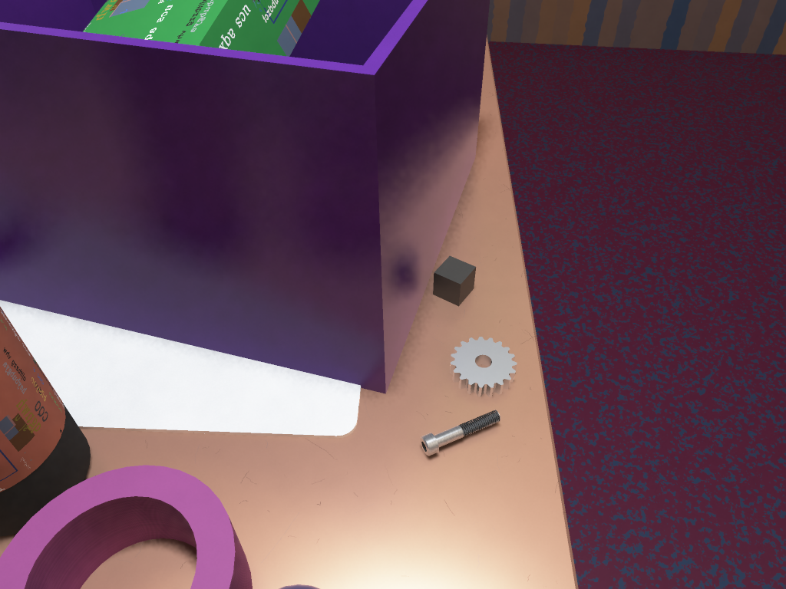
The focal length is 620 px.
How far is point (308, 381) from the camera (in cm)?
41.6
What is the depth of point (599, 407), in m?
1.302
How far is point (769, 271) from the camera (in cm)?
159.3
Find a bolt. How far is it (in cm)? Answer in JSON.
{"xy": [457, 432], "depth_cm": 37.9}
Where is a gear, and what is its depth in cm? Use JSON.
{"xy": [481, 376], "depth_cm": 40.8}
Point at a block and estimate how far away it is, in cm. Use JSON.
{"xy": [454, 281], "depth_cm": 45.5}
